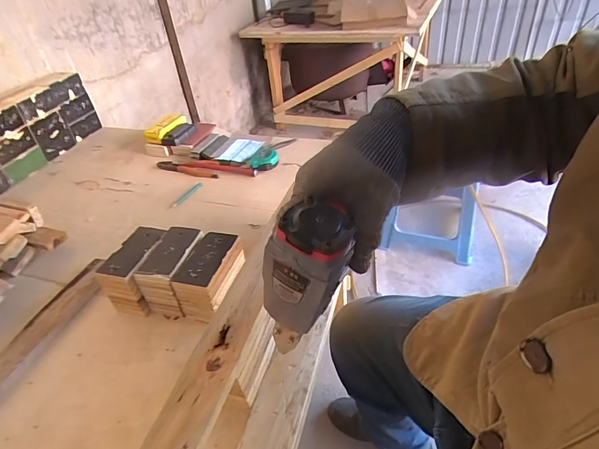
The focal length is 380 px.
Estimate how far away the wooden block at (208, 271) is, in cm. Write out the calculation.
Opposite edges: (237, 235), (185, 316)
Real span ≈ 15.5 cm
Apparent span = √((237 - 185)² + (316 - 235)²) = 96 px
Depth = focal length · real span / apparent span = 380 · 15.5 / 96 = 61.4 cm
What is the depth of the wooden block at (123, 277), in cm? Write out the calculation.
Opposite edges: (141, 226), (124, 312)
Real span ≈ 14.5 cm
Apparent span = √((141 - 124)² + (312 - 226)²) = 88 px
Depth = focal length · real span / apparent span = 380 · 14.5 / 88 = 62.6 cm
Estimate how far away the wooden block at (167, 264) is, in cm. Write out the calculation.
Opposite edges: (174, 226), (155, 312)
Real span ≈ 14.4 cm
Apparent span = √((174 - 155)² + (312 - 226)²) = 88 px
Depth = focal length · real span / apparent span = 380 · 14.4 / 88 = 62.2 cm
